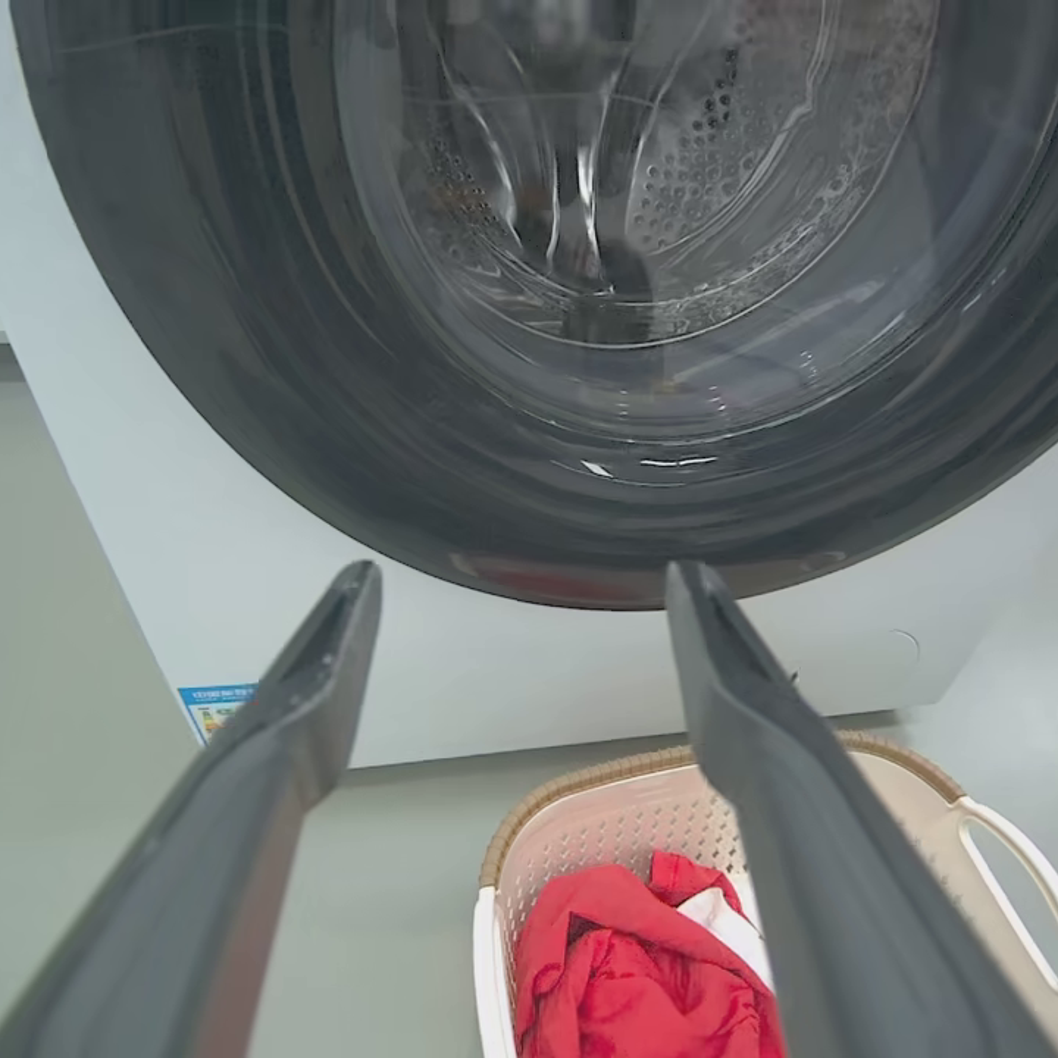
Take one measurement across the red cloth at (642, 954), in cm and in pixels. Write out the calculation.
Real span: about 11.8 cm
Edge pixels: (515, 954), (733, 954)
Span in pixels = 733 - 515 = 218 px
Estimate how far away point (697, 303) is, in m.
0.376
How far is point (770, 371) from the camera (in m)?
0.377
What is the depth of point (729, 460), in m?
0.378
